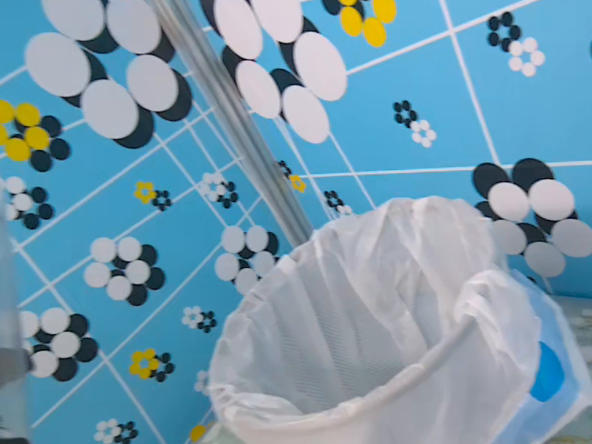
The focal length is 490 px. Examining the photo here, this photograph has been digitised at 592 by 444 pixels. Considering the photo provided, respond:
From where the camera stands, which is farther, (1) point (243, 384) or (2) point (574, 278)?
(2) point (574, 278)

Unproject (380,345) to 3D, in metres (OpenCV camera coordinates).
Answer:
(0.087, 0.117, 0.473)

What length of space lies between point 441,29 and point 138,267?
542mm

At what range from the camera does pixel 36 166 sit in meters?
0.719

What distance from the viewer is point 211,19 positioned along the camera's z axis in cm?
81.8

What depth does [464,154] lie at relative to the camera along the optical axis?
638 mm

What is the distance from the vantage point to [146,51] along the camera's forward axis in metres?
0.822

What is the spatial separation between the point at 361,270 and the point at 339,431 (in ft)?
0.694

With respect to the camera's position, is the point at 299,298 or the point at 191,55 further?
the point at 191,55

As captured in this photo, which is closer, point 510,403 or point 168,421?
point 510,403

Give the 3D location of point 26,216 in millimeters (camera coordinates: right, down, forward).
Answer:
(-359, -1, 708)

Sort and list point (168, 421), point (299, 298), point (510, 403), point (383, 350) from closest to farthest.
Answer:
point (510, 403) → point (299, 298) → point (383, 350) → point (168, 421)

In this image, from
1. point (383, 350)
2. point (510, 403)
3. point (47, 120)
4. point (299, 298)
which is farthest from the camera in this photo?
point (47, 120)

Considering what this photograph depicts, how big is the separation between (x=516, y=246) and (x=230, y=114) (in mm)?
511

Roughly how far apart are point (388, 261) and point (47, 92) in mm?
544

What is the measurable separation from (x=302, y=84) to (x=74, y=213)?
375mm

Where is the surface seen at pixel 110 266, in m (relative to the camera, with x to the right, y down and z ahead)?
(-0.276, 0.068, 0.772)

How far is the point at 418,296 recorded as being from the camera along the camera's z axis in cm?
44.7

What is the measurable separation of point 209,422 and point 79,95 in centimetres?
52.8

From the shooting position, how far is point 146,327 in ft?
2.626

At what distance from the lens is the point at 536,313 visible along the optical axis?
268 millimetres

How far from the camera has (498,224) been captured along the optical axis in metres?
0.658

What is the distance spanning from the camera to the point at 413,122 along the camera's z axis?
665mm
